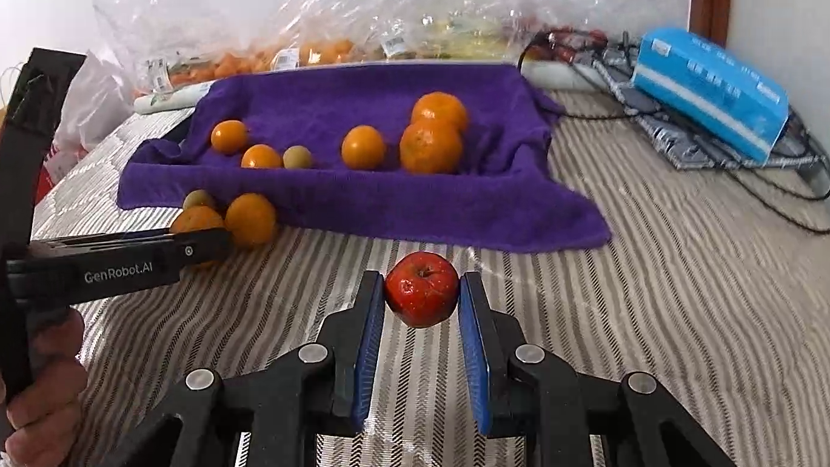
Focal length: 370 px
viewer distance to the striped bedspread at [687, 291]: 0.162m
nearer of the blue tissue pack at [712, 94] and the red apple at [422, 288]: the red apple
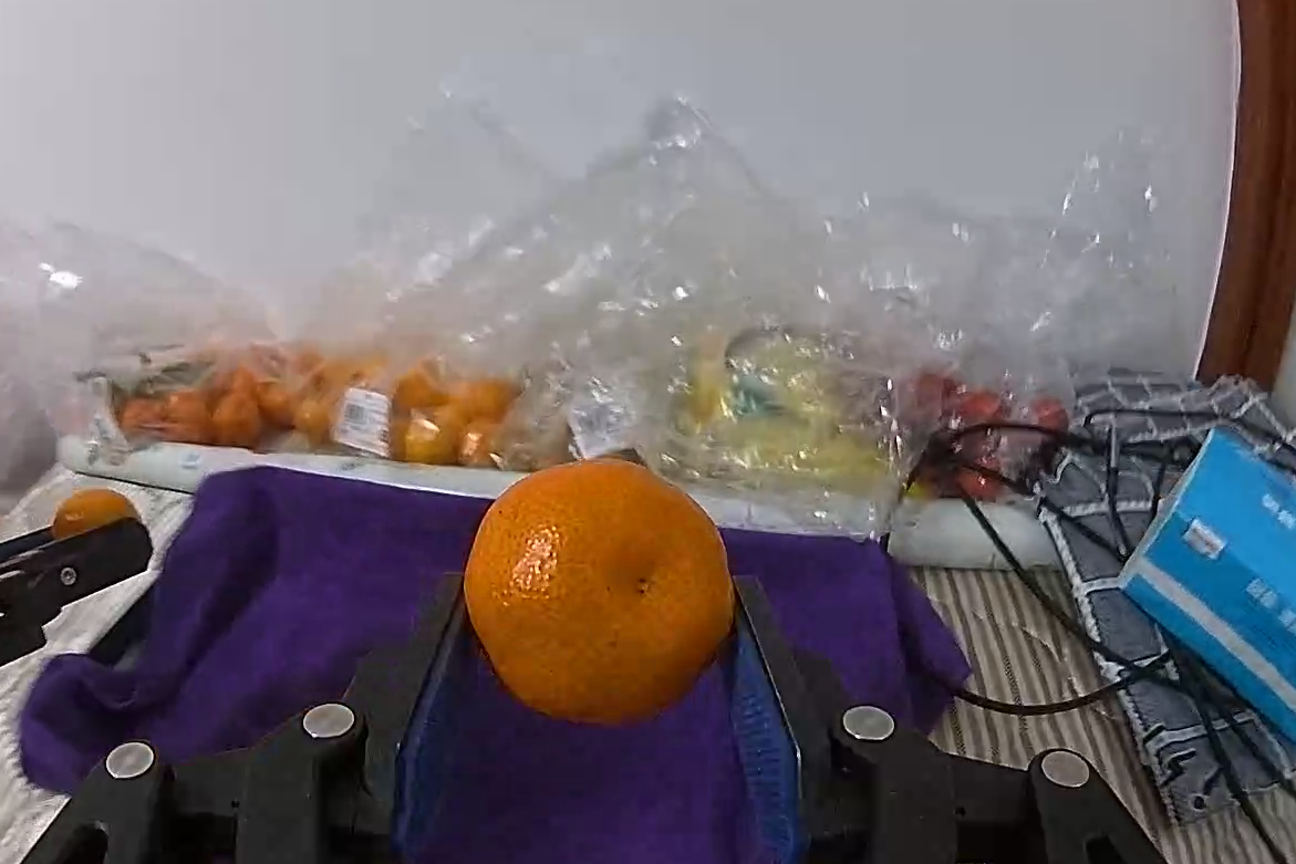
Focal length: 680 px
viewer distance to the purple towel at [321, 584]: 0.319m
